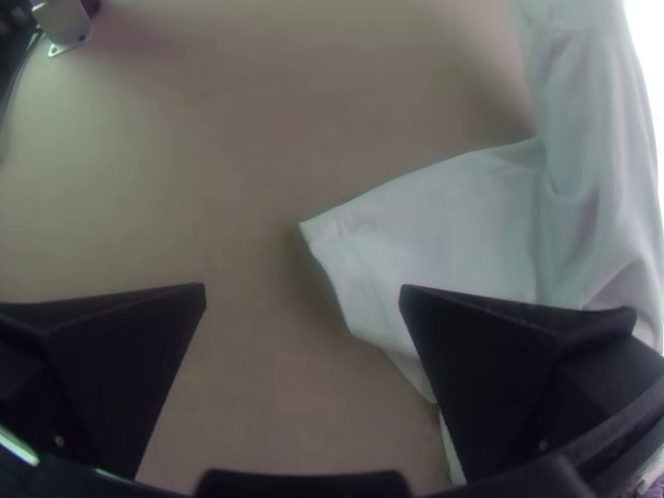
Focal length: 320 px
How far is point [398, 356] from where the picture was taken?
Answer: 19.4 cm.
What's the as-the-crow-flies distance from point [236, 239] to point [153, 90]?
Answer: 14.0 cm.
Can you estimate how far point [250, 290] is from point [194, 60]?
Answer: 18.6 cm.
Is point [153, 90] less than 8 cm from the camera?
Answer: No.
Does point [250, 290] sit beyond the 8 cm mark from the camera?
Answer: Yes.
